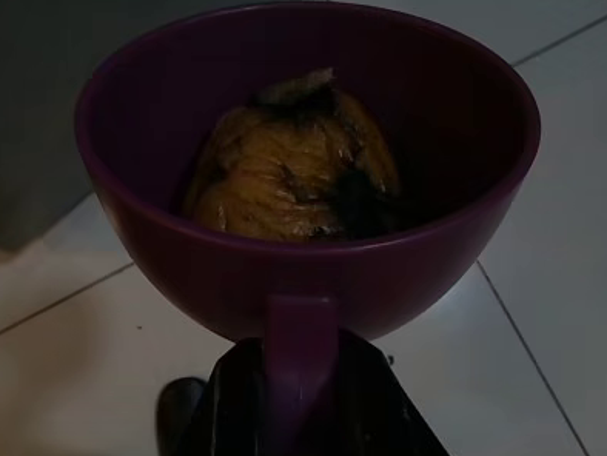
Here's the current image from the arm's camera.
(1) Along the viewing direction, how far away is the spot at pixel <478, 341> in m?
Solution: About 0.620 meters
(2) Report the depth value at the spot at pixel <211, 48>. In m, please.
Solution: About 0.149 meters
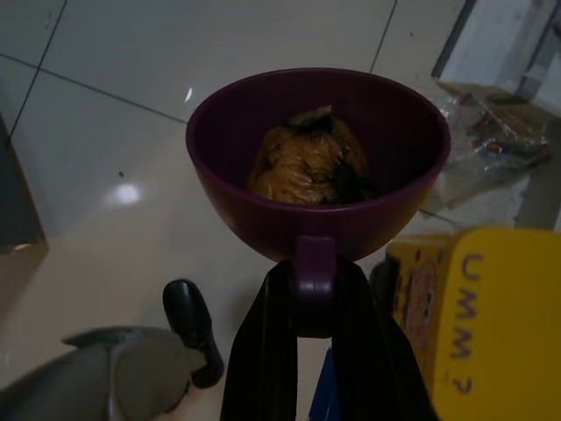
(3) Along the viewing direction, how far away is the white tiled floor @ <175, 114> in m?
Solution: About 0.634 meters
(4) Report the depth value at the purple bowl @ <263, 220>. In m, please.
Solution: About 0.103 meters
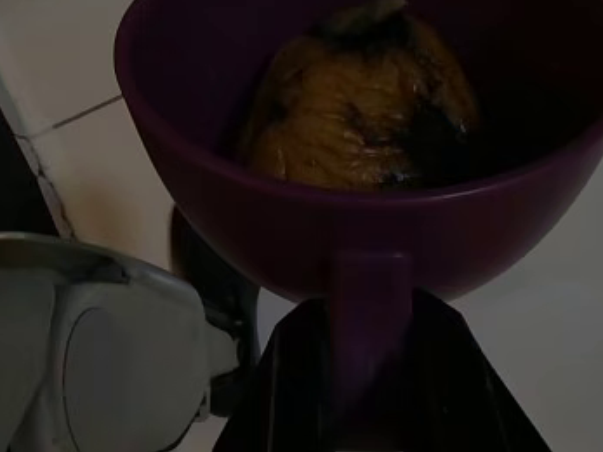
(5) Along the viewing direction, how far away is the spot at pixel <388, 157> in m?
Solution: About 0.178 meters
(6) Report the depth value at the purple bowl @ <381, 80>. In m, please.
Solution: About 0.186 meters
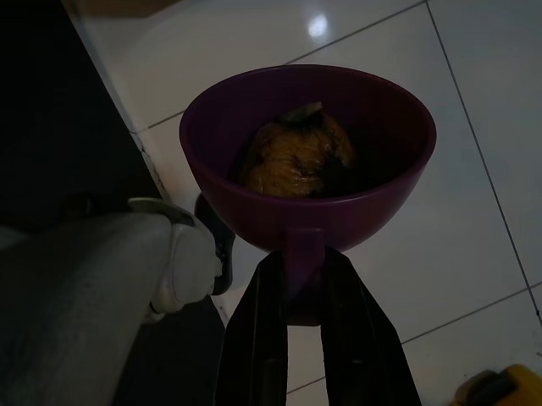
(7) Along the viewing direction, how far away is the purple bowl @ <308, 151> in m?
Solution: About 0.144 meters
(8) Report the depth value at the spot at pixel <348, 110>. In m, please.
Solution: About 0.161 meters
